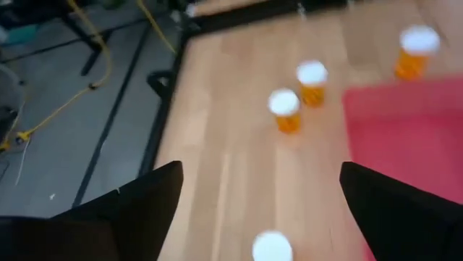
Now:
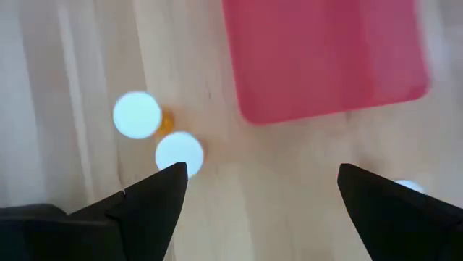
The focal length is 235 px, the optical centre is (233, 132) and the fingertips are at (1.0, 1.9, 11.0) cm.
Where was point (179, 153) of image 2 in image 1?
out of view
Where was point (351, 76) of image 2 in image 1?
out of view
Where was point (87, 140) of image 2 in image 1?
out of view
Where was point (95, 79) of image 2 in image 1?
[237, 211]
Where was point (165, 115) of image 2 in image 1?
[293, 255]
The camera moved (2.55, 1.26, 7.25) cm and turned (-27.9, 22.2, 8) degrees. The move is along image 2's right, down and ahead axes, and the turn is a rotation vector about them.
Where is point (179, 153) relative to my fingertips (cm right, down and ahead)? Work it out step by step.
Same point in image 1: out of view, so can't triangulate
Estimated depth ≈ 21.6 cm
Right of the camera = (x − centre x) × depth / focal length = (179 − 233) × 21.6 / 235 = -5.0 cm
Down from the camera = (y − centre y) × depth / focal length = (153 − 132) × 21.6 / 235 = 1.9 cm
Offset = (right, down, depth) − fingertips = (-5.0, 1.9, 21.6) − (1.0, 1.9, 11.0) = (-6.0, 0.0, 10.6) cm
Between the fingers? no
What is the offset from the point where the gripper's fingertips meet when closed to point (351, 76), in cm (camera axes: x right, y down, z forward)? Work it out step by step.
Same point in image 1: out of view, so can't triangulate
Estimated depth ≈ 28.9 cm
Right of the camera = (x − centre x) × depth / focal length = (351 − 233) × 28.9 / 235 = 14.5 cm
Down from the camera = (y − centre y) × depth / focal length = (76 − 132) × 28.9 / 235 = -6.9 cm
Offset = (right, down, depth) − fingertips = (14.5, -6.9, 28.9) − (1.0, 1.9, 11.0) = (13.5, -8.8, 17.9) cm
Between the fingers? no
